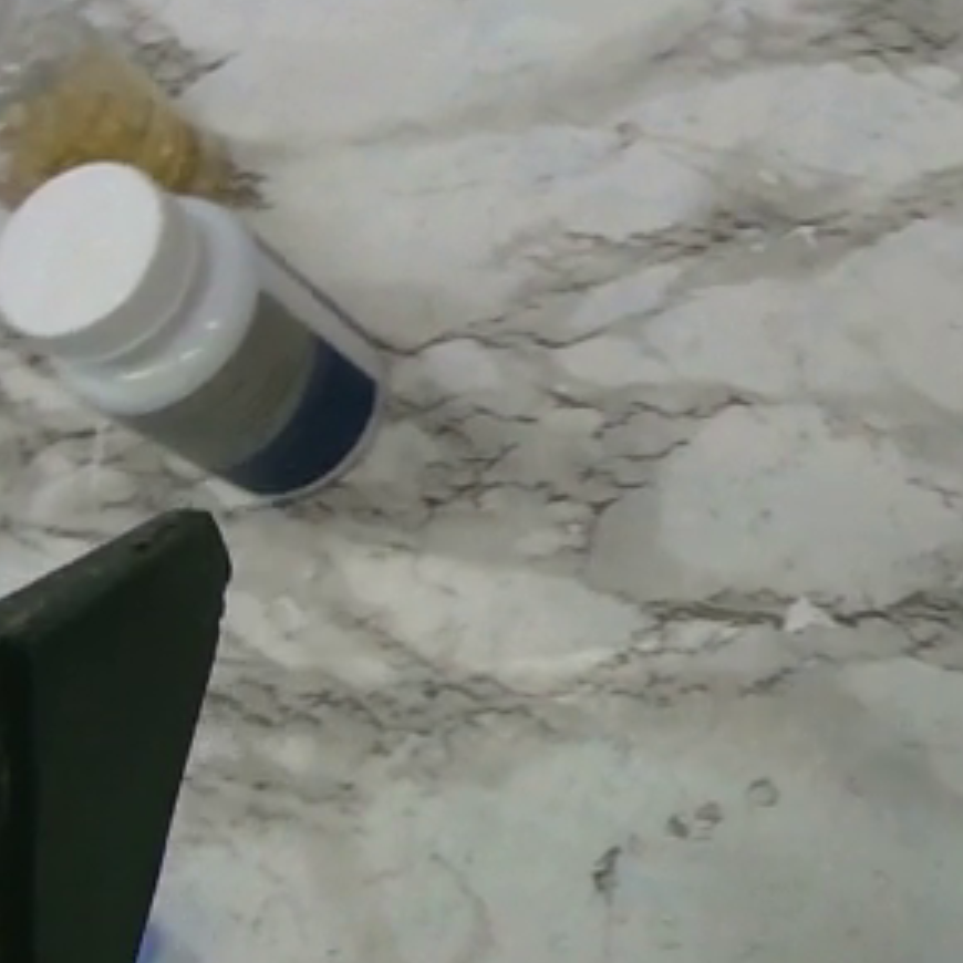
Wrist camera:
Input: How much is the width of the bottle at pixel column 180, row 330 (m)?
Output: 0.045 meters
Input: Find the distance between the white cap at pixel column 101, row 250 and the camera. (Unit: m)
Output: 0.252 meters
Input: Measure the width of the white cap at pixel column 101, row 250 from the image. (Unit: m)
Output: 0.038 meters
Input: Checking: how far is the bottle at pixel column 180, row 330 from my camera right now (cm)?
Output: 25.8 centimeters
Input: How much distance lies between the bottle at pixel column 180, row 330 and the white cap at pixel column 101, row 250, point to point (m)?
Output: 0.021 meters
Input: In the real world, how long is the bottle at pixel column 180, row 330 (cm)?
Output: 9.2 centimeters
